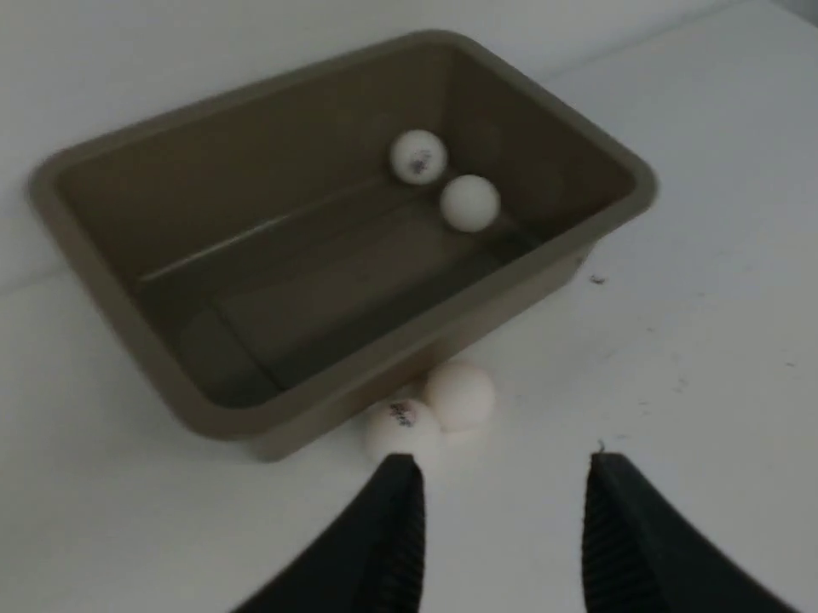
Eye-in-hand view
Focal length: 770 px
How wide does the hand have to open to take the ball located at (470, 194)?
Something like 4 centimetres.
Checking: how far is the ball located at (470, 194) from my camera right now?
53 centimetres.
